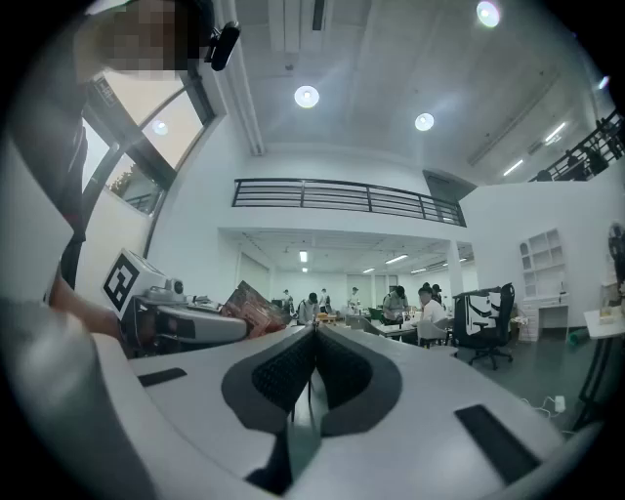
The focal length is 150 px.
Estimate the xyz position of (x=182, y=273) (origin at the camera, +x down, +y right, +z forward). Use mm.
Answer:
(380, -2115, 1870)

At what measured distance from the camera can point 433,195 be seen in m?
5.021

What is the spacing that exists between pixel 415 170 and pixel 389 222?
2899 millimetres

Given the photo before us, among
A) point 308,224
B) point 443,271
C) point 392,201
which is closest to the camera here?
point 308,224

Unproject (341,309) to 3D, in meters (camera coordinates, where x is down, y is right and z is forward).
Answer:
(2.902, 1.293, 6.914)

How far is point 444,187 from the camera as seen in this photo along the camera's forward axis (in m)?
5.241

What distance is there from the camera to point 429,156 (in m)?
3.833

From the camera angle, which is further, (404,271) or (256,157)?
(404,271)

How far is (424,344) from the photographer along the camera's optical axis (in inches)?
55.83

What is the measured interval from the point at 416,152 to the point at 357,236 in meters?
3.620

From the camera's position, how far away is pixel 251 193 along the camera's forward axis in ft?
10.689

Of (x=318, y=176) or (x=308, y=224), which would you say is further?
(x=318, y=176)

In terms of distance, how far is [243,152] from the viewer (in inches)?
134.60

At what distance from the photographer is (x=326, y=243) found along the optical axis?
430.3 centimetres

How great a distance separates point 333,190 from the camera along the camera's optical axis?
3.386m

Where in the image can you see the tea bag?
(251,305)

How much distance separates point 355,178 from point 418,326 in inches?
143.23

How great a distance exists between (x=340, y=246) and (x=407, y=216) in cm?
205.2
